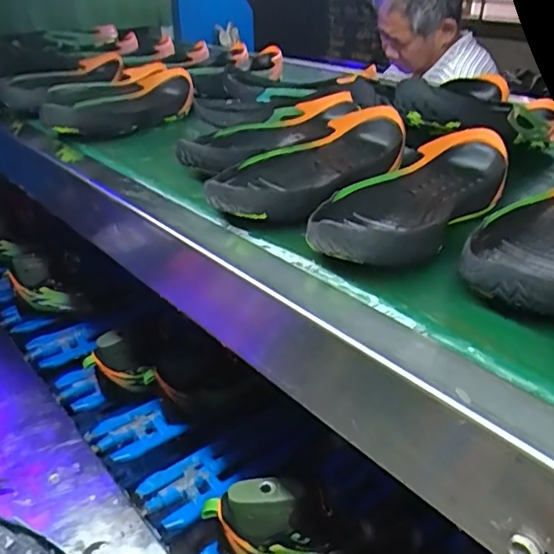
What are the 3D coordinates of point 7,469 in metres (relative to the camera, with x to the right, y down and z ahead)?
(-0.358, 0.256, 0.730)

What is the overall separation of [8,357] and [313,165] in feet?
2.335

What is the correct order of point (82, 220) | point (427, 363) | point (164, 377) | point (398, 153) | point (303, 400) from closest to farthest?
point (427, 363) → point (303, 400) → point (398, 153) → point (82, 220) → point (164, 377)

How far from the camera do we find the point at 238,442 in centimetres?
79.2

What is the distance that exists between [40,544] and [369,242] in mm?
533

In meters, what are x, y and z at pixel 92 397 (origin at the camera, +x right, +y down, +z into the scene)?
(-0.307, 0.200, 0.913)

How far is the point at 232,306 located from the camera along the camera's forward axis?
16.63 inches

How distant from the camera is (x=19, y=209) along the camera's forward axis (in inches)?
57.07

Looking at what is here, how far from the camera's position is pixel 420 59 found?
4.669 ft

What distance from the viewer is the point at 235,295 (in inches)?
16.29

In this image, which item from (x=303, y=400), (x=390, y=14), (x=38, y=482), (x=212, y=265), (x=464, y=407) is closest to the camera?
(x=464, y=407)

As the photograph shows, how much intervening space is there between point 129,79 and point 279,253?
2.023 ft

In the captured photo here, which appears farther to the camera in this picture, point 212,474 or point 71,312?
point 71,312

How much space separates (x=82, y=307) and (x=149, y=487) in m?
0.472

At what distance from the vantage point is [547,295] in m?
0.313

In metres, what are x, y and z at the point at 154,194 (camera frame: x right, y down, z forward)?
(-0.120, -0.081, 0.539)

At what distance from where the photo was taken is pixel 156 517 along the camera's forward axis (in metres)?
0.722

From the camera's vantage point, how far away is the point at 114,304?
3.588ft

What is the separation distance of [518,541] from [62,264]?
1010mm

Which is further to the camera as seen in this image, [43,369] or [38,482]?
[43,369]

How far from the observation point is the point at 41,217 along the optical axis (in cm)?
141.6

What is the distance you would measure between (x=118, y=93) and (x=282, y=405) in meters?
0.524

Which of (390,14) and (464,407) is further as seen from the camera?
(390,14)
